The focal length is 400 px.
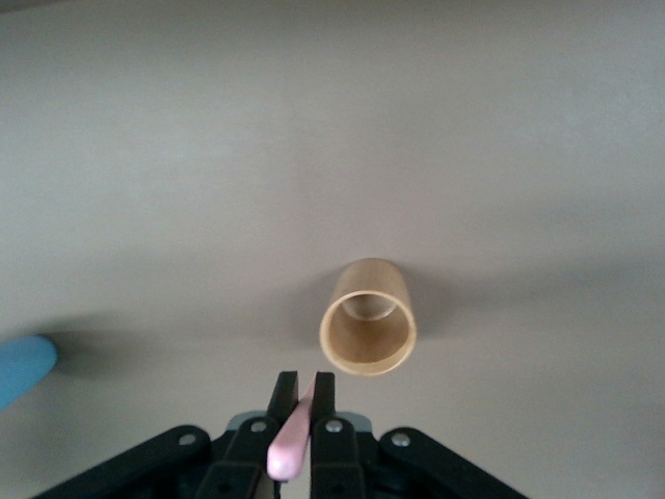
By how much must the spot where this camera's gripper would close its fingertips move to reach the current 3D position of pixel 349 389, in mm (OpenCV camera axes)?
(29, 113, 339)

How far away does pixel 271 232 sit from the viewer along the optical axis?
0.471m

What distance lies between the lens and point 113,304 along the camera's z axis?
0.515m

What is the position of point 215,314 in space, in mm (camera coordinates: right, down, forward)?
(-149, 79, 502)

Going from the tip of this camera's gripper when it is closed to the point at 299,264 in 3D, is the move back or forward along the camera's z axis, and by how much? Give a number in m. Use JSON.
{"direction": "forward", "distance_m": 0.312}

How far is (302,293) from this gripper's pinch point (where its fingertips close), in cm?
32.0

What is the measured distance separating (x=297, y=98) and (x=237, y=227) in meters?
0.161

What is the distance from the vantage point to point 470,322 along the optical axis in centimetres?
46.7

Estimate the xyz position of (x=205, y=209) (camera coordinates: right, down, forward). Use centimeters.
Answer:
(-15.3, -4.9, 47.5)

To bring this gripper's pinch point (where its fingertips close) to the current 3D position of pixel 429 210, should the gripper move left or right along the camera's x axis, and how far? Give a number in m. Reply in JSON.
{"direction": "right", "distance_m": 0.116}

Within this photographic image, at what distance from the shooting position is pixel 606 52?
0.395 metres

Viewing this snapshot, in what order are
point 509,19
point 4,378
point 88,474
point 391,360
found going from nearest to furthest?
point 88,474, point 391,360, point 509,19, point 4,378

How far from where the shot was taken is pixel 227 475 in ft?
0.297

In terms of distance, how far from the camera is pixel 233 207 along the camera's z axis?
1.543ft

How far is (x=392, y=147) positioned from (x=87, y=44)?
14.27 inches

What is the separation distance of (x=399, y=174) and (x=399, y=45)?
0.132 metres

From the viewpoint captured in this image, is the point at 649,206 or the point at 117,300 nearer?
the point at 649,206

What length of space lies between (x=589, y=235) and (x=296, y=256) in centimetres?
32.5

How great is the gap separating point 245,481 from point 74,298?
1.765ft

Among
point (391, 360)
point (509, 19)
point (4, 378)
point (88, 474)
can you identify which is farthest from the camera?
point (4, 378)

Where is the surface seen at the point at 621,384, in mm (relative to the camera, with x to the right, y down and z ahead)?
(333, 154, 462)

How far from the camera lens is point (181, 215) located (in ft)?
1.573

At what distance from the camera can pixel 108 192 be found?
48.4 cm

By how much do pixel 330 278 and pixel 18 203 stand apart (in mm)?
405

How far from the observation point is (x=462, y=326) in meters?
0.469

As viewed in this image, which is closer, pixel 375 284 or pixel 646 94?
pixel 375 284

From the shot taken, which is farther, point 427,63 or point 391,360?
point 427,63
